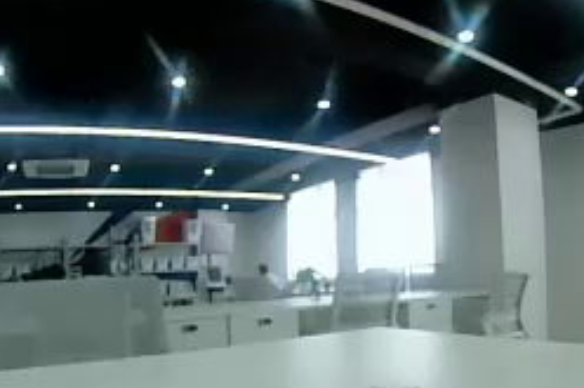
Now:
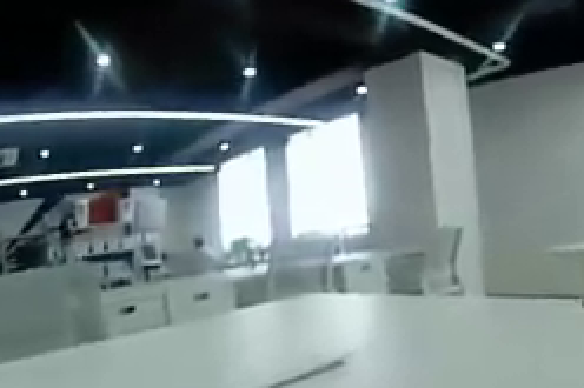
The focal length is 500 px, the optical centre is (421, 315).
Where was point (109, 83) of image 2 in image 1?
[183, 104]
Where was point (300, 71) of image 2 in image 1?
[373, 107]
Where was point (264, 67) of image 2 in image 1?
[338, 100]
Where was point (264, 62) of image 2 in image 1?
[338, 96]
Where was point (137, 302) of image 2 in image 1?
[199, 321]
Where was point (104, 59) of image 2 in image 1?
[179, 81]
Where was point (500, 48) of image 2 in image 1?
[572, 93]
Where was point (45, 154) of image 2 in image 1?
[116, 168]
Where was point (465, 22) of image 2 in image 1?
[538, 65]
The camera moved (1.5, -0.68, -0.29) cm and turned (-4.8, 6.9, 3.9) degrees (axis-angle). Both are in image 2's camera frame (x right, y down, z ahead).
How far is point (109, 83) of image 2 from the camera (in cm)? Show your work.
Match in image 1: (183, 104)
Lens distortion: too large to triangulate
Estimated depth ≈ 365.5 cm
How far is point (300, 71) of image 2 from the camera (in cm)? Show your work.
Match in image 1: (373, 107)
Lens distortion: too large to triangulate
Estimated depth ≈ 447.0 cm
